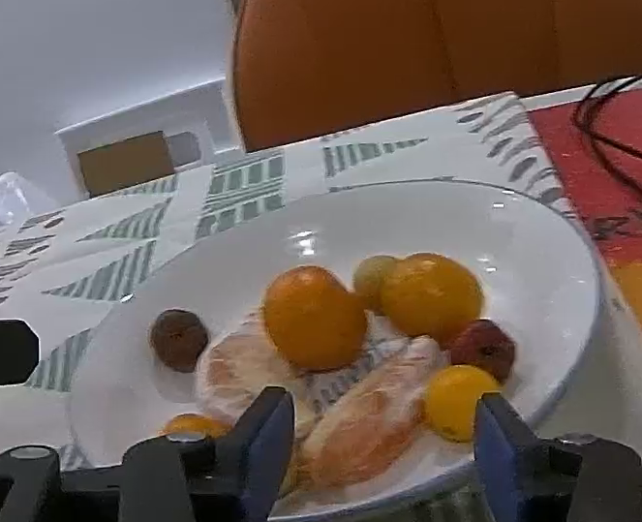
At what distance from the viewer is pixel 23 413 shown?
334 millimetres

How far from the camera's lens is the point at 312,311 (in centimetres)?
27.9

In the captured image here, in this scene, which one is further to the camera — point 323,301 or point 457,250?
point 457,250

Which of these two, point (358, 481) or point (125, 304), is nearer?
point (358, 481)

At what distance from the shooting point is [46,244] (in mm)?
532

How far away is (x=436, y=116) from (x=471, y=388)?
0.343m

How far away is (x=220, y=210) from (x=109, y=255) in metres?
0.080

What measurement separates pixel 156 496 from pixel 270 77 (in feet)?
2.236

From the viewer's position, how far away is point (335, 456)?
23.1cm

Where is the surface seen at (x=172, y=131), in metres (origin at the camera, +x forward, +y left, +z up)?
(1.797, 0.379, 0.326)

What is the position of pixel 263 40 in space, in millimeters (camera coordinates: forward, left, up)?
(729, 62, 229)

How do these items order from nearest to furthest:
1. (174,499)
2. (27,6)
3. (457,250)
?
(174,499), (457,250), (27,6)

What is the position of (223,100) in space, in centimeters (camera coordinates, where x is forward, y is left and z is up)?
(176.5, 24.7, 39.8)

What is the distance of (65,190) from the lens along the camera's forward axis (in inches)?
74.62

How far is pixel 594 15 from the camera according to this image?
0.722 m

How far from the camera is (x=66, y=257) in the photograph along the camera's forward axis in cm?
48.6

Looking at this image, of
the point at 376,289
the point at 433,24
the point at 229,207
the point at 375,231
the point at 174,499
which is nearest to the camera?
the point at 174,499

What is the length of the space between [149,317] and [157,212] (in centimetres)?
20.7

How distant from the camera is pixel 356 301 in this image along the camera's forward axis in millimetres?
283

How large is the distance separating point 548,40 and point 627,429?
25.55 inches

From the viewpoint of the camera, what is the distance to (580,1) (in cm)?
72.7

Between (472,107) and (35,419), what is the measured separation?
0.376 meters
